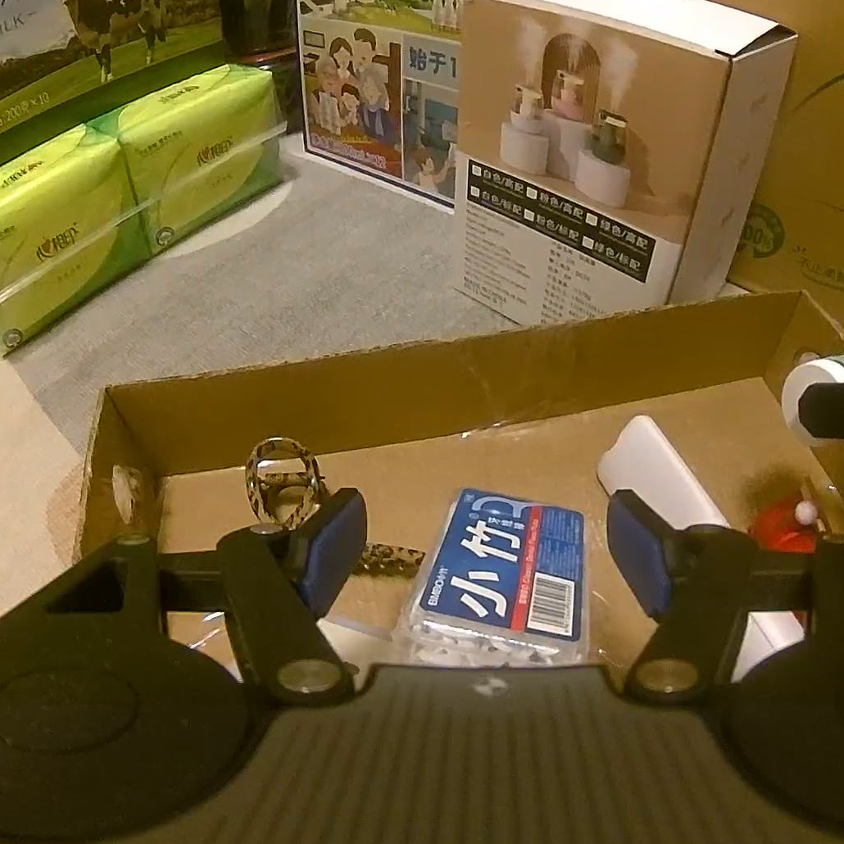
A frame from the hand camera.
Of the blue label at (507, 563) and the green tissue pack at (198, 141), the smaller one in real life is the blue label.
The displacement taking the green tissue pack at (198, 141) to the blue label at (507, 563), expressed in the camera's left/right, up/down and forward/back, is 20.3 centimetres right, 21.2 centimetres down and 17.2 centimetres back.
